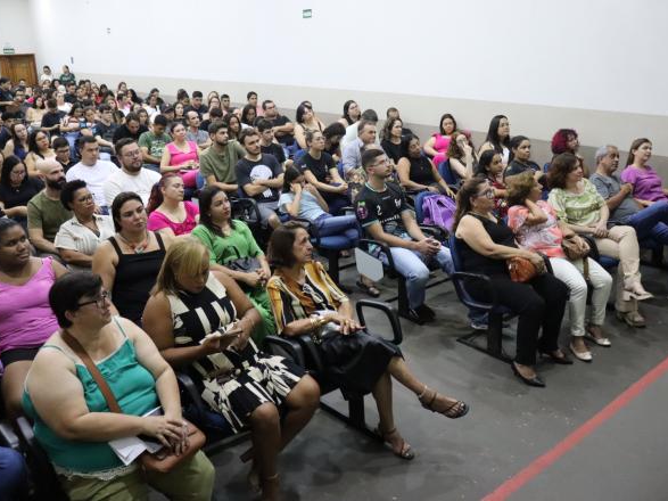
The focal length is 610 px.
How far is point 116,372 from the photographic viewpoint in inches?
85.7

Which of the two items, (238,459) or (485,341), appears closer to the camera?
(238,459)

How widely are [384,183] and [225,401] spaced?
2431mm

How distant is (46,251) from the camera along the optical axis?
388cm

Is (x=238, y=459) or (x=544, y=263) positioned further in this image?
(x=544, y=263)

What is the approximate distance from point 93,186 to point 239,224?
1.98 metres

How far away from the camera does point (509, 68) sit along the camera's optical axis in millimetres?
6902

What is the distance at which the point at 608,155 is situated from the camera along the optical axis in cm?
502

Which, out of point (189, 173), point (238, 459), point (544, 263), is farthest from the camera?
point (189, 173)

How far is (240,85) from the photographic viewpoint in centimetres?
1128

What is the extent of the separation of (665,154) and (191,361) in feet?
16.8

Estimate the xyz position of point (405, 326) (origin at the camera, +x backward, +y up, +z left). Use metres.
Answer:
(-4.30, -0.53, -0.50)

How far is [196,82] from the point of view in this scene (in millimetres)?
12561

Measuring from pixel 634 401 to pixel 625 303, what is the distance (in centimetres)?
151

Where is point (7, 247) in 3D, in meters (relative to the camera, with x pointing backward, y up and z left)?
(-2.81, 0.01, 1.49)

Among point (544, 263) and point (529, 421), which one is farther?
point (544, 263)

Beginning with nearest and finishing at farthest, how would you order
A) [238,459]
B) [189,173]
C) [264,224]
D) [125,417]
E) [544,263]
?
1. [125,417]
2. [238,459]
3. [544,263]
4. [264,224]
5. [189,173]

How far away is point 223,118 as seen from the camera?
23.5 ft

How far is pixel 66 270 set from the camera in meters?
3.10

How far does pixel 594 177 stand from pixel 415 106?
344 cm

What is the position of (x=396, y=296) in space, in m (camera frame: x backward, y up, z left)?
(-4.77, -0.36, -0.49)

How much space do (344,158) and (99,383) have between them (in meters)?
4.30

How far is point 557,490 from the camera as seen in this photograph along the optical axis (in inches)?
93.4
